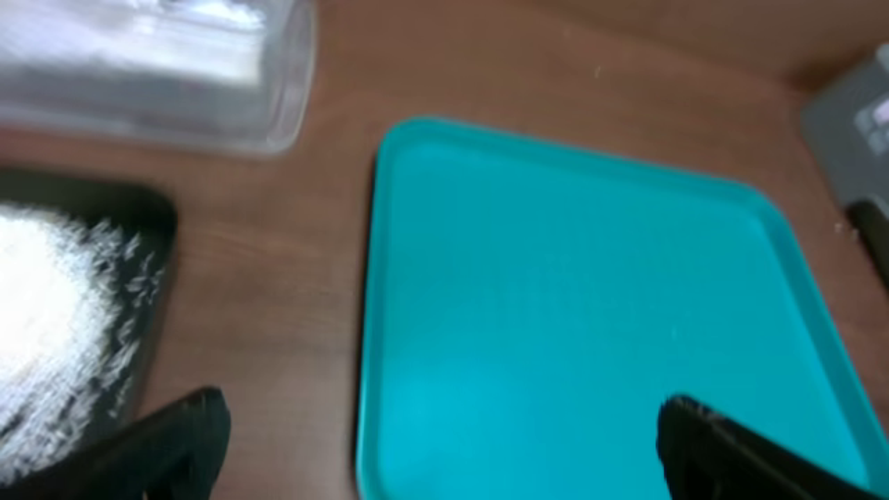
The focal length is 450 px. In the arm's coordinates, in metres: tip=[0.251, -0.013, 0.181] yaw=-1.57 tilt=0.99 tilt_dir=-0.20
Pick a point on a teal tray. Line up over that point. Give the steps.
Teal tray: pixel (591, 285)
Going straight down, the gripper lands at: (353, 461)
Gap right in the image ≈ 0.172 m
Gap up in the image ≈ 0.130 m
Image right, in the arm's axes = (cos(yaw), sin(yaw)) = (cos(-1.57), sin(-1.57)) = (0.001, -1.000)
Image up, in the arm's axes = (-sin(yaw), cos(yaw)) = (1.000, 0.001)
Move = gap right × image right + gap up × image up = 0.172 × (0.001, -1.000) + 0.130 × (1.000, 0.001) = (0.130, -0.172) m
New position = tip + move = (0.251, -0.013) + (0.130, -0.172) = (0.381, -0.185) m
Distance to move = √(0.130² + (-0.172)²) = 0.216 m
Already lined up (within 0.02 m)? 0.216 ≥ 0.02, so no
